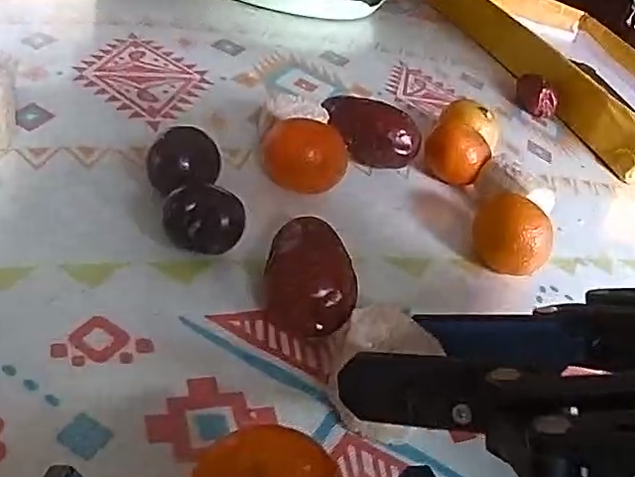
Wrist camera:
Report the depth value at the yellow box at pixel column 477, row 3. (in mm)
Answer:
It's roughly 460 millimetres from the lens.
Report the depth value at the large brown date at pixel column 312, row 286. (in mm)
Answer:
It's roughly 184 millimetres from the lens.
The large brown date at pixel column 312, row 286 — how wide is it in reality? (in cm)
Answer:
Around 2.9 centimetres across.
